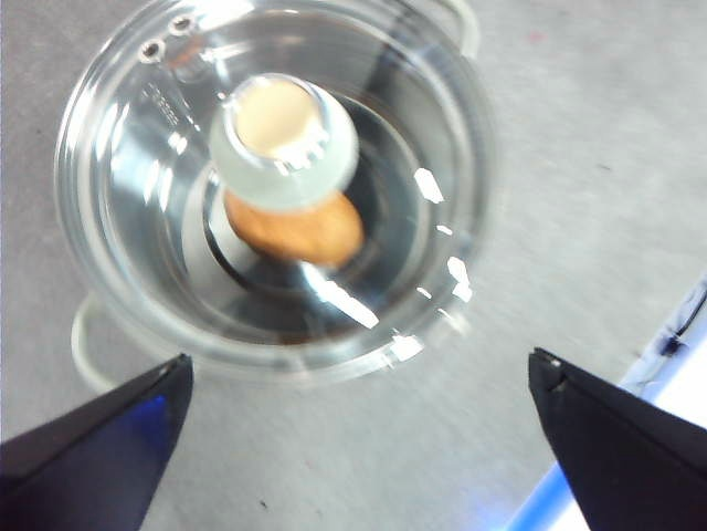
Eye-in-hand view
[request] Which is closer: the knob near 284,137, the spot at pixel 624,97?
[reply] the knob near 284,137
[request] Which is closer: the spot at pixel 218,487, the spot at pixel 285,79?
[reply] the spot at pixel 285,79
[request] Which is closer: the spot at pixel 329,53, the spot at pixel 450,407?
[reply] the spot at pixel 329,53
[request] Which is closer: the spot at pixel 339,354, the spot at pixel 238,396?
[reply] the spot at pixel 339,354
